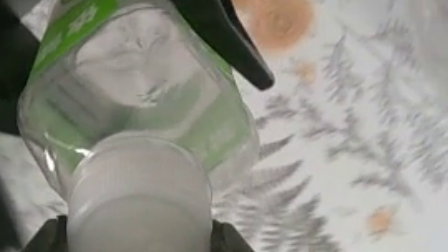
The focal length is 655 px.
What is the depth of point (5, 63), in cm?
20.8
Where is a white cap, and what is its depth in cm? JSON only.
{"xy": [138, 224], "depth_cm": 13.6}
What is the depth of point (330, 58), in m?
0.423
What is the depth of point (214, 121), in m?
0.178
